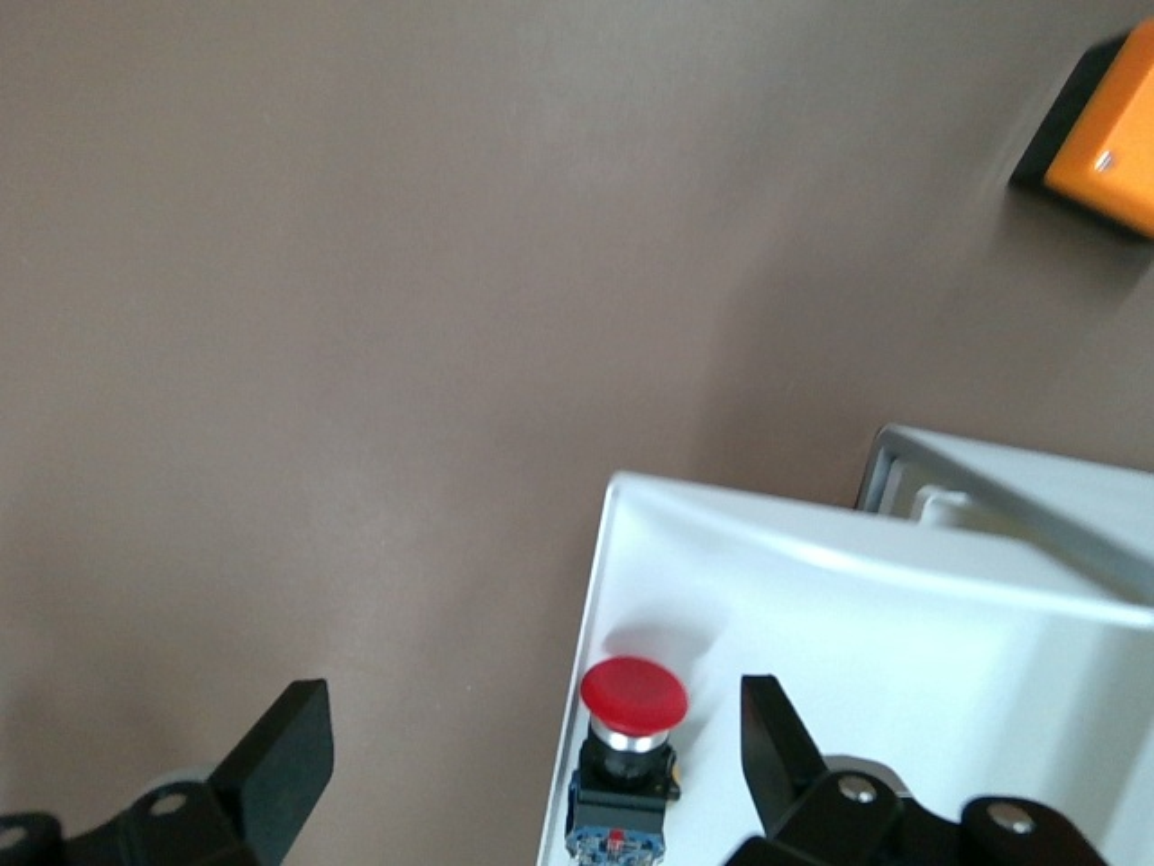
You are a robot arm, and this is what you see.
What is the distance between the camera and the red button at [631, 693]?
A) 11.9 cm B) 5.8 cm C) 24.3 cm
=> C
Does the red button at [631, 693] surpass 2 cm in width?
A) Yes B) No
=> A
